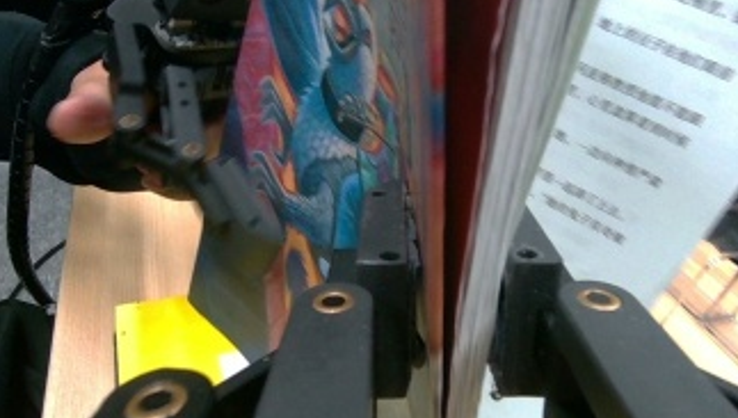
Distance from camera to pixel (241, 245): does it exceed 10 cm? Return a boolean.
true
In this picture, how far from the camera is pixel (5, 382) in cm? Number only.
28.3
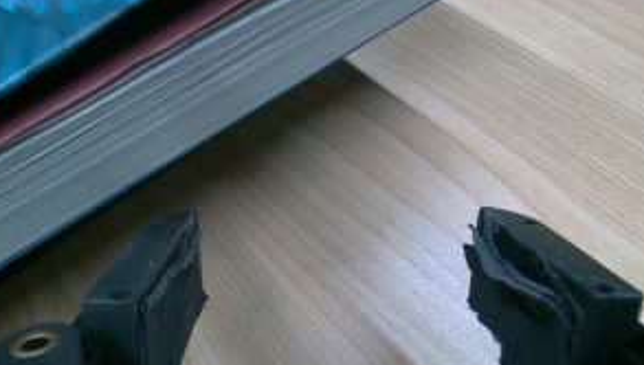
Distance from camera to pixel (23, 71): does it exceed 3 cm? Return a boolean.
true
In this picture, how far from the camera is pixel (196, 339) in cm? Number only.
12.7
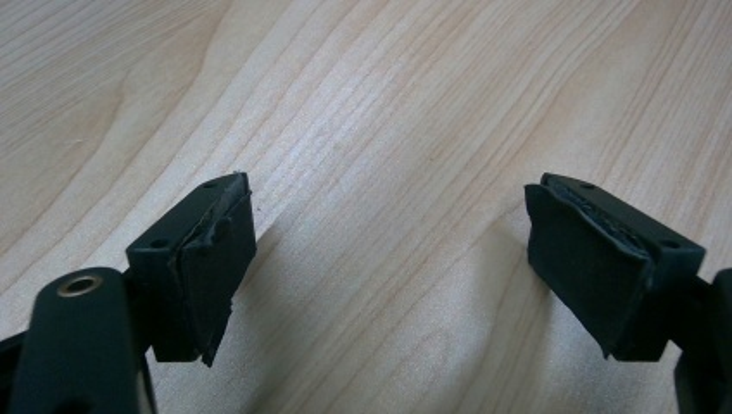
Distance from camera to pixel (232, 181): does it exceed 5 cm? Return a boolean.
true
In this picture, how far from the camera is pixel (608, 316) in cm? Number only.
6.5
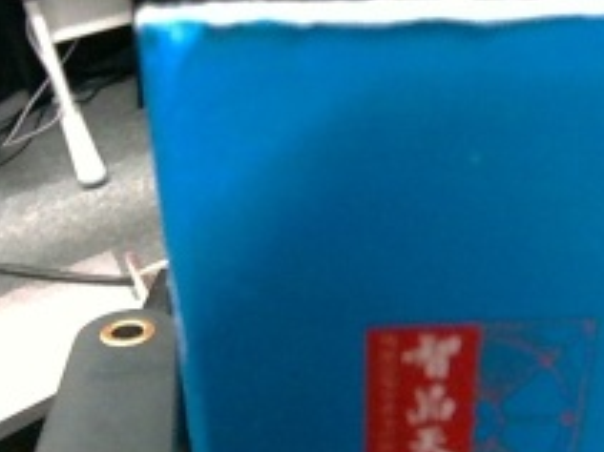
Distance from camera to pixel (78, 270): does it exceed 200 cm? Return a boolean.
false
In this picture, how far from the camera is pixel (316, 213) in cm? Number only.
4.9
